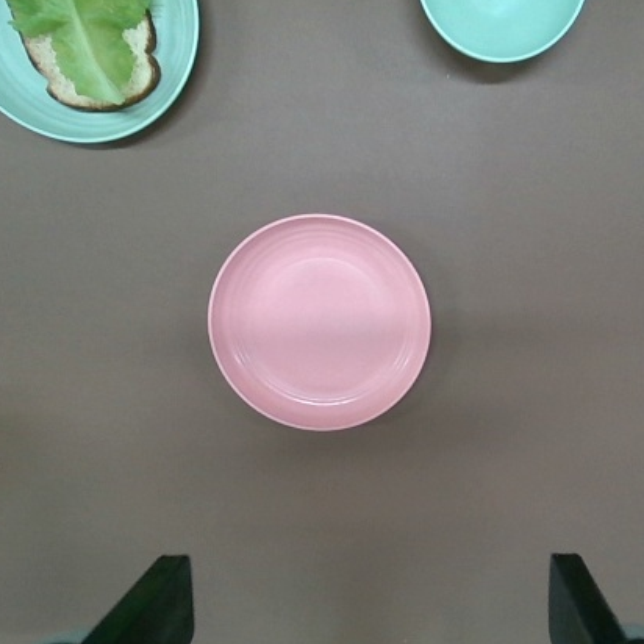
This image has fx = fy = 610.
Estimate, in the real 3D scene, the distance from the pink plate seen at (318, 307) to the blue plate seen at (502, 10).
roughly 29.8 cm
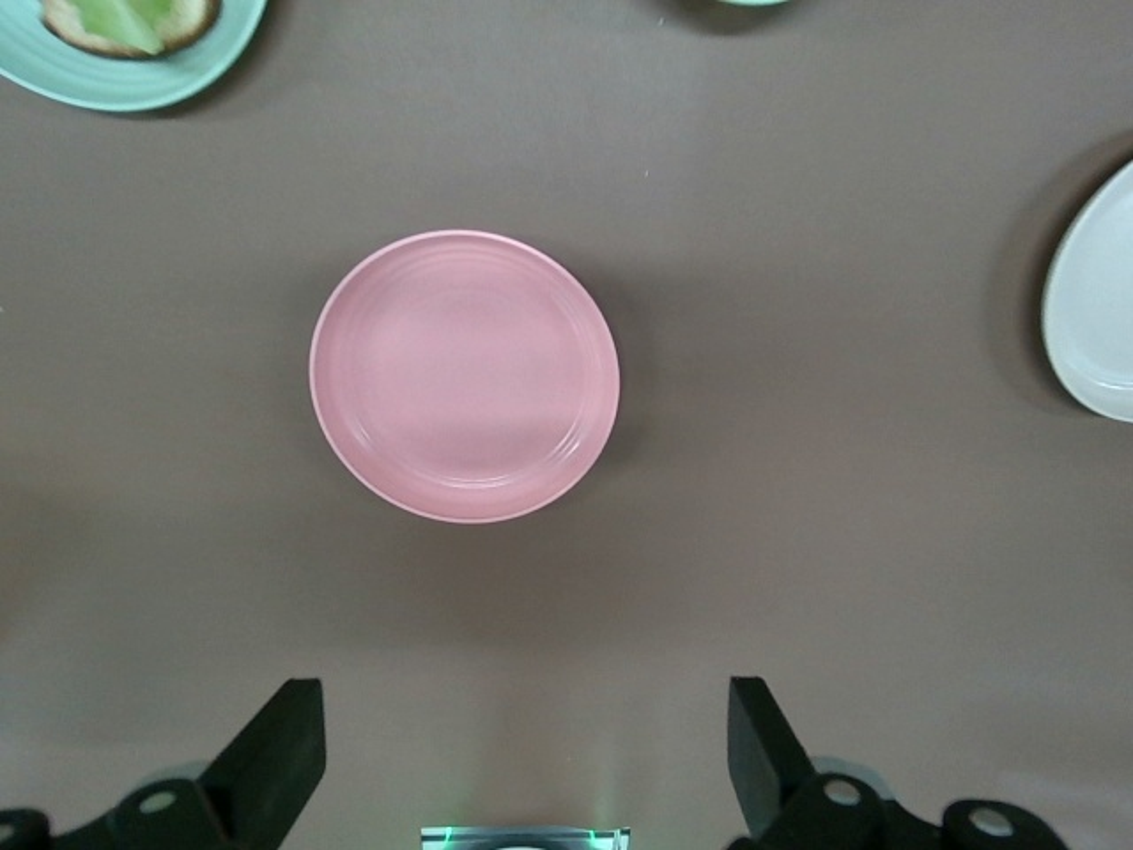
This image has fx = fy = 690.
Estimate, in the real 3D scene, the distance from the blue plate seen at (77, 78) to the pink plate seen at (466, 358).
roughly 26.4 cm
